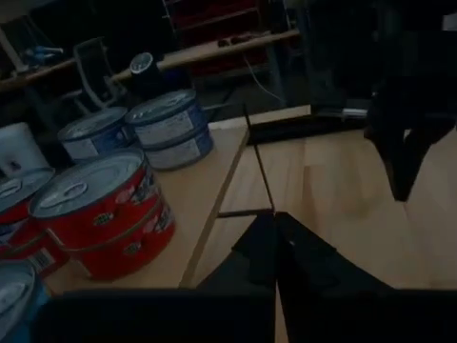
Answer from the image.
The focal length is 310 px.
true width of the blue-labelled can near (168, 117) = 3 inches
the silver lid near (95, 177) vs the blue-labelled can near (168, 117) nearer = the silver lid
